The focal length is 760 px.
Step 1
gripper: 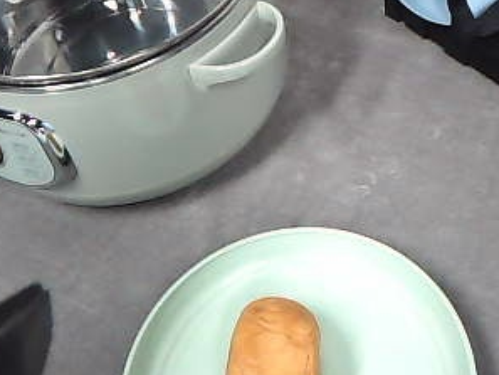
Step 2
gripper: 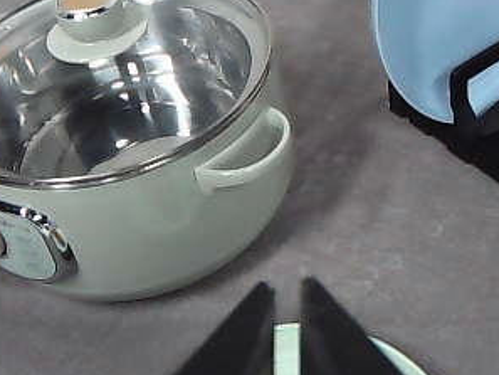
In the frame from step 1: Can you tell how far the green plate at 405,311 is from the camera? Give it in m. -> 0.462
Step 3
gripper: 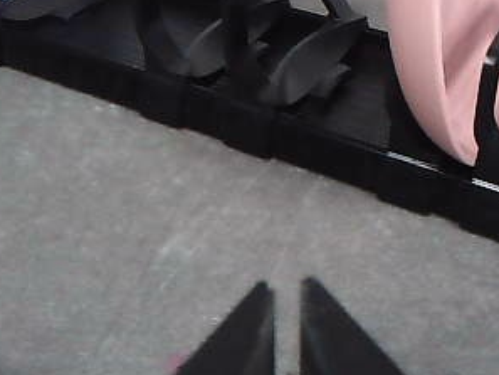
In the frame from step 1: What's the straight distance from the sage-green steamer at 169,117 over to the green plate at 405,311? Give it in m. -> 0.189
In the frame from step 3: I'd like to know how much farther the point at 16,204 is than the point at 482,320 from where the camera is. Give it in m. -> 0.049
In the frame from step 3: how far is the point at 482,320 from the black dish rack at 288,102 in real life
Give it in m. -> 0.134
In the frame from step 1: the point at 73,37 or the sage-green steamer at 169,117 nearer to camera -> sage-green steamer at 169,117
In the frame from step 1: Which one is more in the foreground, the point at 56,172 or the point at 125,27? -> point at 56,172
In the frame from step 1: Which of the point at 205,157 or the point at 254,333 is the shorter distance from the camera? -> point at 254,333
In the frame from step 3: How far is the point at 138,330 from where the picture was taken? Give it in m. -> 0.272
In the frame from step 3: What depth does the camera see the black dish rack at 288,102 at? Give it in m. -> 0.351
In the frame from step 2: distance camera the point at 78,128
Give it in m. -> 0.608
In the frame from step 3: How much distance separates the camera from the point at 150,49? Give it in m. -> 0.365
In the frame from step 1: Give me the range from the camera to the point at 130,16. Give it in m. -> 0.598
